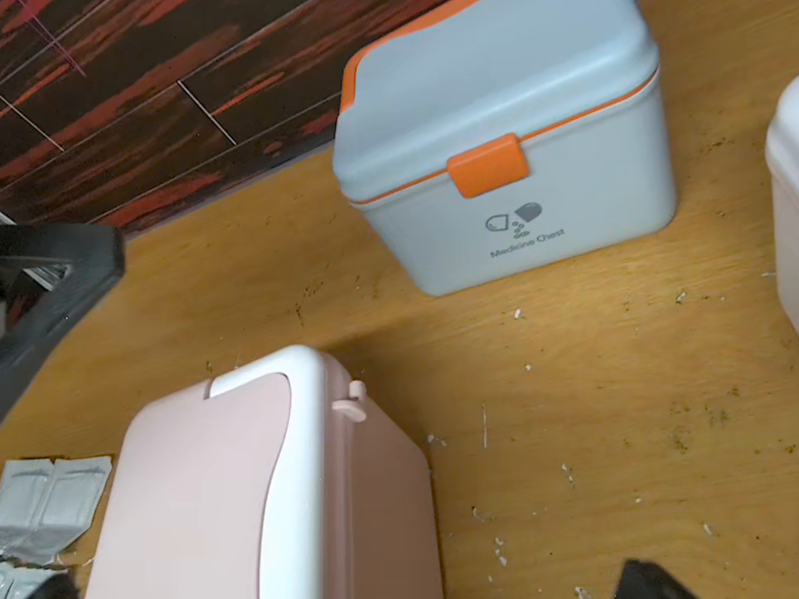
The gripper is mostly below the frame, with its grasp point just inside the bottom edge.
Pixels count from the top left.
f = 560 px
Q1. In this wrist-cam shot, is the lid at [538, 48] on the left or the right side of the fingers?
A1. right

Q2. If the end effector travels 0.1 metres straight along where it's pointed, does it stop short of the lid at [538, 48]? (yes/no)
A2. yes

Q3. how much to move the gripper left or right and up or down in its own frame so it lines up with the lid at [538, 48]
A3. right 0.118 metres, up 0.055 metres

